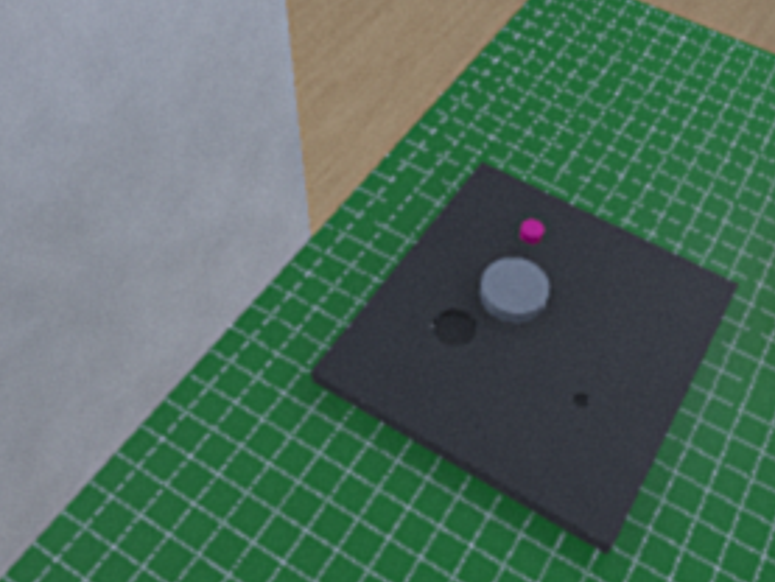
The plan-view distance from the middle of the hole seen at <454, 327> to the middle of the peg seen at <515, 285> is 47mm.
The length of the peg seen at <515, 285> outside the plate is 11mm.
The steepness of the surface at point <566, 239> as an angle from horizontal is 0 deg.
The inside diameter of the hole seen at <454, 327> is 28mm.
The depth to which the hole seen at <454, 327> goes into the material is 7mm.
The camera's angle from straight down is 35 deg.
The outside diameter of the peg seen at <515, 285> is 43mm.
